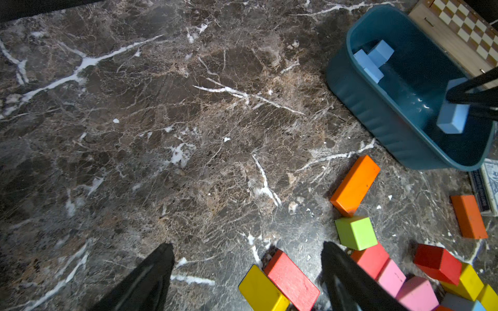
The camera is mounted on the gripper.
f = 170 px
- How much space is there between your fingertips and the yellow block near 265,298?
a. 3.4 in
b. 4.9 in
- b
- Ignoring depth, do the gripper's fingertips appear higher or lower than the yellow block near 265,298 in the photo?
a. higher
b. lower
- a
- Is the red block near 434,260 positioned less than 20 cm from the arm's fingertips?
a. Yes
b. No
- b
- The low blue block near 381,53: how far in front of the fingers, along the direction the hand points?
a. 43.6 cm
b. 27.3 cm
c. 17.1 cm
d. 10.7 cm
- b
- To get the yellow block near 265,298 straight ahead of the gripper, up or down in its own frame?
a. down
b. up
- a
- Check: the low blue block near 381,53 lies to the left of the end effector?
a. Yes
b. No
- b
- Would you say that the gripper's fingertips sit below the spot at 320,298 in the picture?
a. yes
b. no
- b
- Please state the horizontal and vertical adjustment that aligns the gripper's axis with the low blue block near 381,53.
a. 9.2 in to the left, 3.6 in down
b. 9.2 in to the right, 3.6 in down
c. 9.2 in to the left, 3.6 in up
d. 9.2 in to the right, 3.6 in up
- d
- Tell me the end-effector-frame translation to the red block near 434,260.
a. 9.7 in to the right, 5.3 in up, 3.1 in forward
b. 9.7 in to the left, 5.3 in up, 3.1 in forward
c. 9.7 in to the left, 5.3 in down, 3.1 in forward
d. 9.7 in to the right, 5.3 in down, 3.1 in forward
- d
